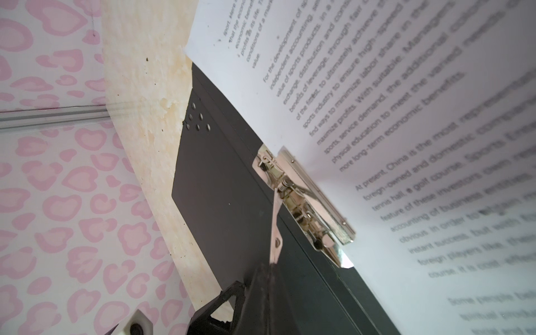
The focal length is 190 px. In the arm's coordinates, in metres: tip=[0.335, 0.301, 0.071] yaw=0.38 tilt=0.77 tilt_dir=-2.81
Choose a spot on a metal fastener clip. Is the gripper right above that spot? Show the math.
Metal fastener clip: at (307, 202)
Where the gripper would land: (314, 224)
Error right in the picture ≈ -0.007 m
Error up in the picture ≈ 0.012 m
Picture right, in the arm's axes = (cos(yaw), sin(yaw)) = (cos(0.38), sin(0.38)) = (0.929, 0.371)
Picture up, in the arm's axes = (-sin(yaw), cos(yaw)) = (-0.371, 0.929)
Move = error right * picture right + error up * picture up = -0.007 * (0.929, 0.371) + 0.012 * (-0.371, 0.929) = (-0.011, 0.009) m
Target = tip + move = (0.335, 0.301) + (-0.011, 0.009) = (0.324, 0.310) m
Length of the move = sqrt((-0.011)^2 + 0.009^2) = 0.014 m
Lined up (within 0.02 m)? 0.014 < 0.02, so yes
